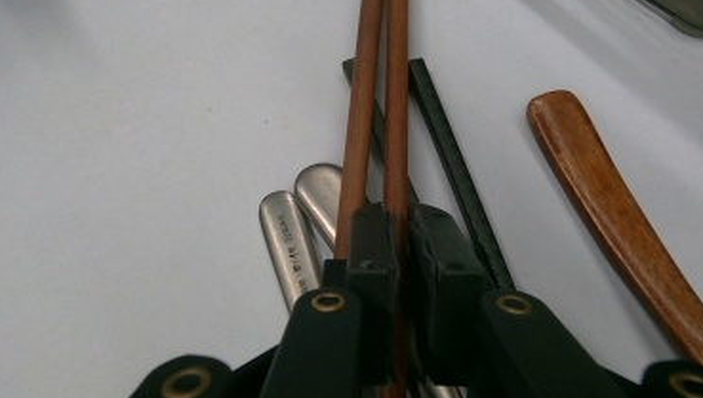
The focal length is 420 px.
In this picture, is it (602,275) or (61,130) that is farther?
(61,130)

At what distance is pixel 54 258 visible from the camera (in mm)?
130

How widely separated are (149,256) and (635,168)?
0.488ft

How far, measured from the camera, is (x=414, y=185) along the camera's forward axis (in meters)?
0.13

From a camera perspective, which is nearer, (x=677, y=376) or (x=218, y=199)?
(x=677, y=376)

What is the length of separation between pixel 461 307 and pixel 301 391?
33 millimetres

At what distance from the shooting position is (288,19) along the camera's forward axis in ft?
0.52

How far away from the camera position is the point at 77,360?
0.12 metres

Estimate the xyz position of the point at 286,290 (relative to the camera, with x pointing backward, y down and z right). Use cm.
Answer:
(-11.5, 2.6, -1.8)

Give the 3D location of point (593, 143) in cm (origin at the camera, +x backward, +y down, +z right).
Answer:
(-11.9, -1.6, 7.0)

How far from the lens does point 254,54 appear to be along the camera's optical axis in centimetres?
15.4

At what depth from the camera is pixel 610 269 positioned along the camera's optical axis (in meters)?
0.11

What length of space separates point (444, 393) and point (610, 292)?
58mm

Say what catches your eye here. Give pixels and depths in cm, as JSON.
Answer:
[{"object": "brown chopstick", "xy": [395, 92], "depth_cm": 11.7}, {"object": "wooden spoon handle", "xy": [608, 206], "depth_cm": 11.3}]

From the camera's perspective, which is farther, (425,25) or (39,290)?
(425,25)

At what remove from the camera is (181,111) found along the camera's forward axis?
0.483 feet

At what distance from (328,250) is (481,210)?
45mm

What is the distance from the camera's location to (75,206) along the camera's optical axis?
0.449 ft
